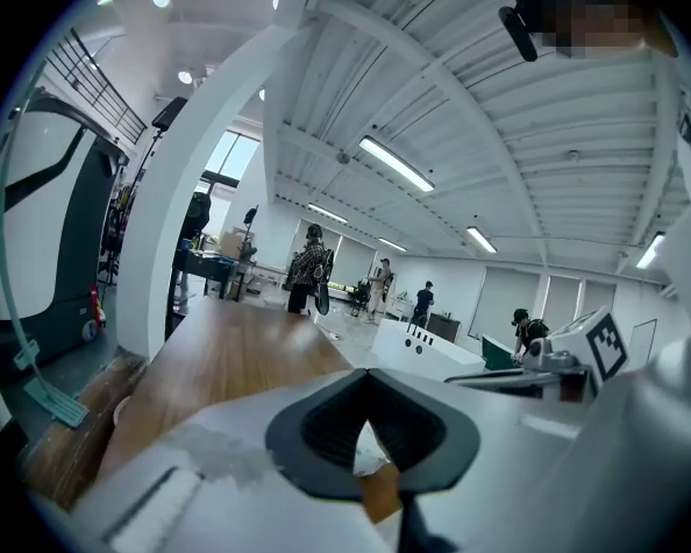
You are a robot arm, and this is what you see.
I want to know how far the spot at pixel column 219, row 225 is from the spot at pixel column 327, row 264. Use m. Tell me briefly.
5.07 m or so.

I want to know how far the spot at pixel column 337, row 200 is from the camera. Use m. Tell me briefly.
It's roughly 4.38 m from the lens.

Looking at this photo, what's the depth of the spot at pixel column 340, row 120 in m? Tell me briefly.
It's about 1.83 m away.

How far does the spot at pixel column 375, row 353 lie from the point of view of this shot in m? Tell me briefly.
It's 2.57 m away.

I want to know how far the spot at pixel column 219, row 225 is from the camera. Use m. Tell me briefly.
About 5.06 m.

How far is the spot at pixel column 375, row 353 located from the spot at pixel column 272, row 239 in m? Tell me briefly.
Just about 4.60 m.

